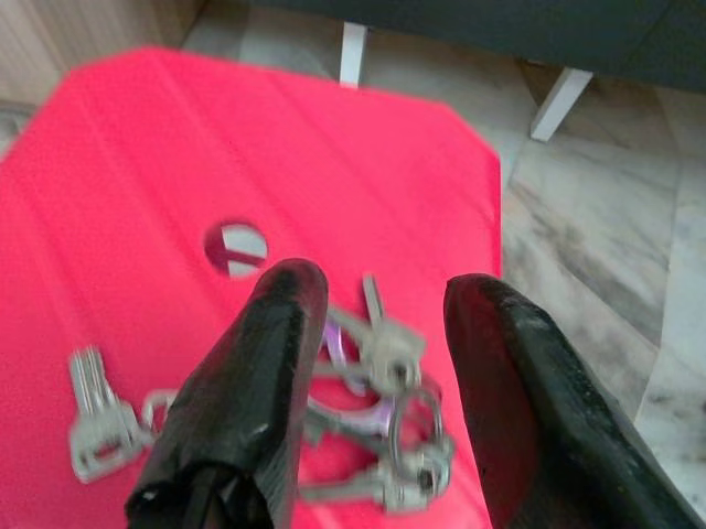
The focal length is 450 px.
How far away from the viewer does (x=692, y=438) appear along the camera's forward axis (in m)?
0.654

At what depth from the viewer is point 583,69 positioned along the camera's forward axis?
68.6cm

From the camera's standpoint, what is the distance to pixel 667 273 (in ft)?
2.586

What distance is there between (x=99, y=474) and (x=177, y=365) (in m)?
0.044

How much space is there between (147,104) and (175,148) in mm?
40

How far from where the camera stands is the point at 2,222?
0.671 ft

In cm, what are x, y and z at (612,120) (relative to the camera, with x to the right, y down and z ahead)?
(56.3, -30.0, 95.5)

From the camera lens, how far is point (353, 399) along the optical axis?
18.3 centimetres

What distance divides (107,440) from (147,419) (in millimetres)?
15

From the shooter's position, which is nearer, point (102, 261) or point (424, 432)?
point (424, 432)

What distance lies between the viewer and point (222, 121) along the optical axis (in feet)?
0.821

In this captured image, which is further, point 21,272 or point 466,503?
point 21,272

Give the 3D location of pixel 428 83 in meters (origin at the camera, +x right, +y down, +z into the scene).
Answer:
(0.163, -0.378, 0.951)

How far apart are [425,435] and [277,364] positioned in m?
0.133

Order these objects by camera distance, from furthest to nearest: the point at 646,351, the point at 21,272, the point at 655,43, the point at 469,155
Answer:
the point at 646,351 > the point at 655,43 > the point at 469,155 > the point at 21,272

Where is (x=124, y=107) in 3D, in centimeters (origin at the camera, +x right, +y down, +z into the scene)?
(-12.9, -8.6, 25.0)

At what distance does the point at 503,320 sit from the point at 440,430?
117 millimetres

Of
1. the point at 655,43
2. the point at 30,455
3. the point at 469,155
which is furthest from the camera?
the point at 655,43

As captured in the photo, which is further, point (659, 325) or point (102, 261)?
point (659, 325)

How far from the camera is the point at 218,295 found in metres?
0.198

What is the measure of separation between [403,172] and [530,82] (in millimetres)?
900

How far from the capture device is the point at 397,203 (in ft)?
0.768

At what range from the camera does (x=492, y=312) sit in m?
0.076
